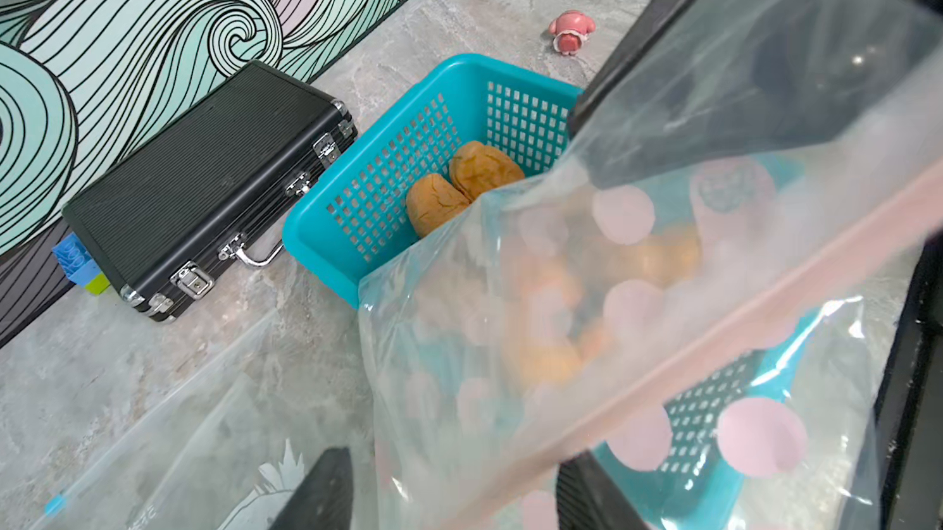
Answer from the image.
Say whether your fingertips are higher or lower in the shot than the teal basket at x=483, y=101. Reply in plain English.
The fingertips are lower in the shot.
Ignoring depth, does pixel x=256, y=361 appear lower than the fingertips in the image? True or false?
False.
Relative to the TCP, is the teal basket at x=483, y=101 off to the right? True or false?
True
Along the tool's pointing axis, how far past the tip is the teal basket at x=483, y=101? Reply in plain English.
Looking down the gripper's axis, the fingertips are behind the teal basket at x=483, y=101 by 15.9 in.
